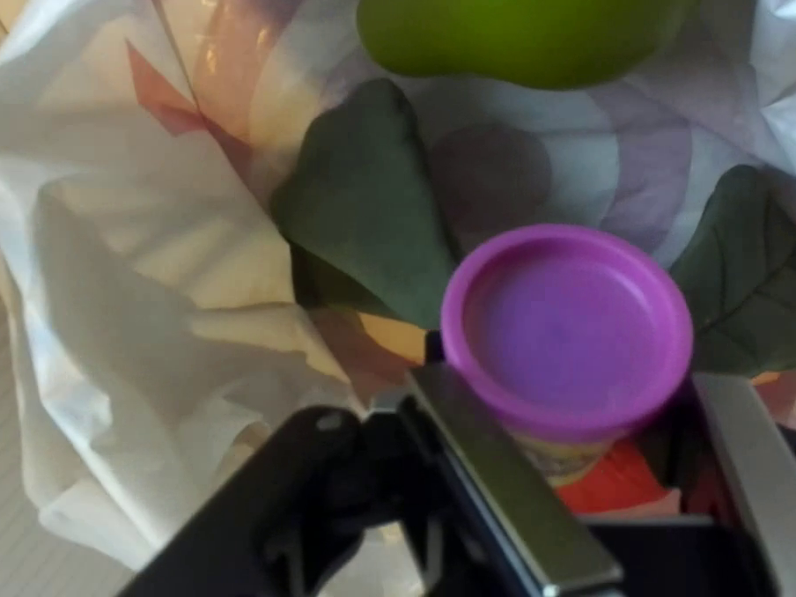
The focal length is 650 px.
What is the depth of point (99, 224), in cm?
17.1
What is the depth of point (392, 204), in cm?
19.4
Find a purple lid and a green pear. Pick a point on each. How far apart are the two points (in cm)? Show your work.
Purple lid: pixel (570, 332), depth ≈ 13.4 cm
Green pear: pixel (533, 15), depth ≈ 13.4 cm
Offset across the image ≈ 6.6 cm
Depth offset = 13.4 - 13.4 = 0.0 cm
Straight-line distance = sqrt(offset across the image^2 + depth offset^2) = sqrt(6.6^2 + 0.0^2) = 6.6 cm
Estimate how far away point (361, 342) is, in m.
0.269
